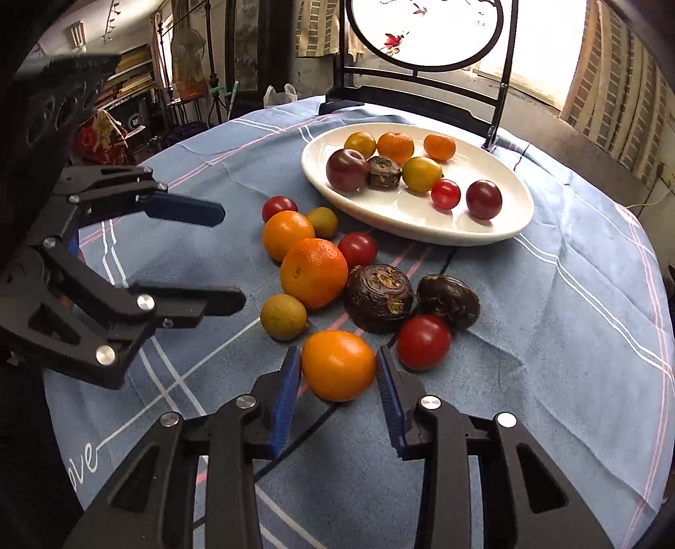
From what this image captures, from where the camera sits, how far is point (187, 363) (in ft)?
0.443

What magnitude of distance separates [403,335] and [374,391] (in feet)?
0.114

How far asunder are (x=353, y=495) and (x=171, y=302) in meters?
0.122

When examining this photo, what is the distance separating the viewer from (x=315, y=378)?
0.372 ft

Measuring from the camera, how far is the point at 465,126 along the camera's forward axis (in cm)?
36.5

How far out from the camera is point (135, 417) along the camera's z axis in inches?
4.18

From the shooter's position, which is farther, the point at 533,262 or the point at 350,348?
the point at 533,262

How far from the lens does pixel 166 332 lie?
0.487ft

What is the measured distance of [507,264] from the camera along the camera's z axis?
0.636ft

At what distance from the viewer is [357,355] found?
0.114 metres

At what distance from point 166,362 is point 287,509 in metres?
0.112

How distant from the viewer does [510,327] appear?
15.3 centimetres

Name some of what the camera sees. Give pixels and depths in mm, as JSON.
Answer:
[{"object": "cloth", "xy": [549, 338], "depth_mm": 149}]

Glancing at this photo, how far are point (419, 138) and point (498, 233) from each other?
0.228 metres

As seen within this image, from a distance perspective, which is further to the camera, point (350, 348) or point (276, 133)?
point (276, 133)

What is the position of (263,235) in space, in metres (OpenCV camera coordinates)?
(-0.055, -0.038, 0.182)

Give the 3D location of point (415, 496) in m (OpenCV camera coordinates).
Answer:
(0.038, 0.105, 0.095)

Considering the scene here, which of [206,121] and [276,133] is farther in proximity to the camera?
[206,121]
